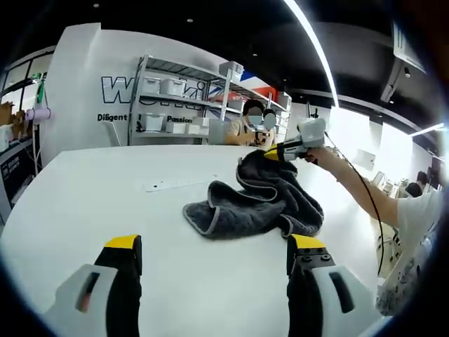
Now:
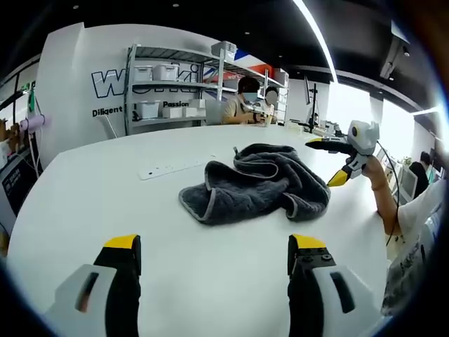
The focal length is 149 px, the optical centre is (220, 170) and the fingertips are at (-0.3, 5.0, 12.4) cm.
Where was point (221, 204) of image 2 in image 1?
[224, 220]
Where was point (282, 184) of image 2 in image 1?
[279, 206]
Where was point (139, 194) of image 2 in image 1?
[144, 205]
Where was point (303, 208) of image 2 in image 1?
[298, 229]
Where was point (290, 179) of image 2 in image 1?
[288, 202]
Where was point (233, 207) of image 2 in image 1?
[235, 224]
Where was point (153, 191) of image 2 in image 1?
[158, 203]
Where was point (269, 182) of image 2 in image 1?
[267, 203]
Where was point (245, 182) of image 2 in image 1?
[246, 202]
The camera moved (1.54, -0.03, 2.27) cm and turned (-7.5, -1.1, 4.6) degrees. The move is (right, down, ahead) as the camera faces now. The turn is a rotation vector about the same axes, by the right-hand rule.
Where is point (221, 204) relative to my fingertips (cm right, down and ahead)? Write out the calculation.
Same point in image 1: (224, 220)
Lens distortion: small
With the camera's turn undone = (224, 220) rotated by (7.5, 1.1, -4.6) degrees = (230, 199)
Shift in x = 230 − 221 = 9 px, too small to triangulate
Depth ≈ 22.6 cm
Right of the camera ≈ 0.1 cm
Down from the camera ≈ 5.3 cm
Offset = (right, down, depth) − fingertips = (0.1, 5.3, 22.6) − (-0.3, 5.0, 12.4) = (0.4, 0.3, 10.2) cm
Would closing now pinch that exact spot? no
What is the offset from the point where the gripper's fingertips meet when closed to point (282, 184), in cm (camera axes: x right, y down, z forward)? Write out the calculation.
Same point in image 1: (279, 206)
Lens distortion: small
With the camera's turn undone = (279, 206) rotated by (7.5, 1.1, -4.6) degrees = (283, 181)
Shift in y = 181 − 184 = -3 px, too small to triangulate
Depth ≈ 29.0 cm
Right of the camera ≈ 12.8 cm
Down from the camera ≈ 3.0 cm
Offset = (right, down, depth) − fingertips = (12.8, 3.0, 29.0) − (-0.3, 5.0, 12.4) = (13.1, -2.0, 16.6) cm
Would closing now pinch that exact spot? no
